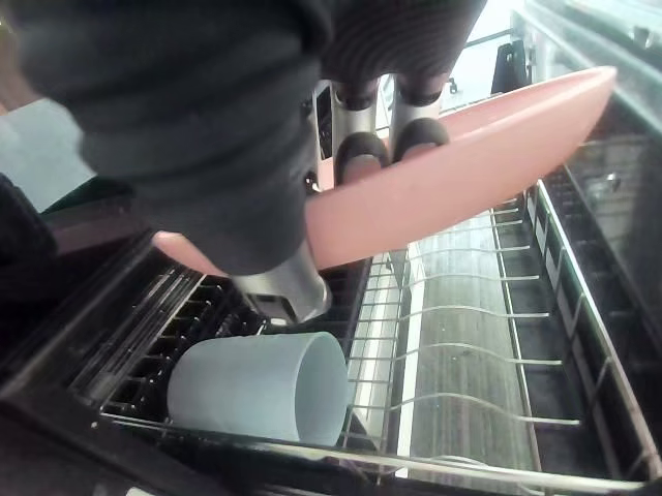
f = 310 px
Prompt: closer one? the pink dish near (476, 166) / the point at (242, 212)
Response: the point at (242, 212)

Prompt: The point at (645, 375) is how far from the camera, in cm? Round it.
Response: 18 centimetres

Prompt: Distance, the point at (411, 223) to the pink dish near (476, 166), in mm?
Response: 24 millimetres

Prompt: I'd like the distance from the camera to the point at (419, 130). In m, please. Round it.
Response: 0.10 metres

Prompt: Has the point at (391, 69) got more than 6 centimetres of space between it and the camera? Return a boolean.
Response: true

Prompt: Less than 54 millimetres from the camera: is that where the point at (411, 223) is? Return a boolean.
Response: false

